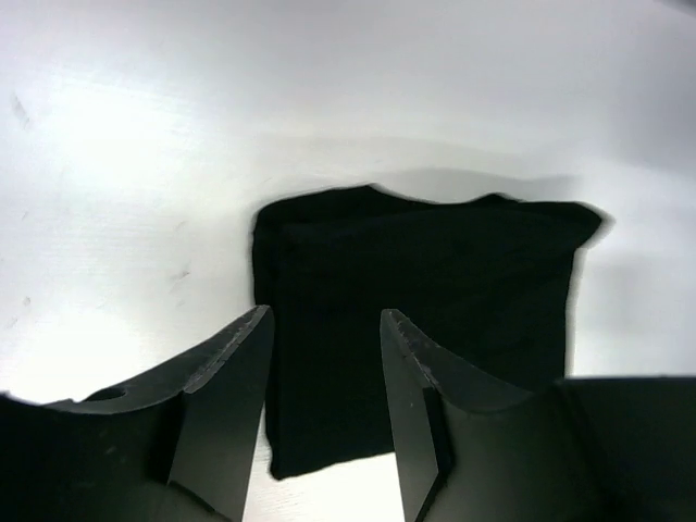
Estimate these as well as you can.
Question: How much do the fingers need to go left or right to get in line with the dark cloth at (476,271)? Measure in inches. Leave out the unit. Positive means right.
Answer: +4.8

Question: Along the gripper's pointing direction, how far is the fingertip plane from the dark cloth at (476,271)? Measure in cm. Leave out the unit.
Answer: 15.2

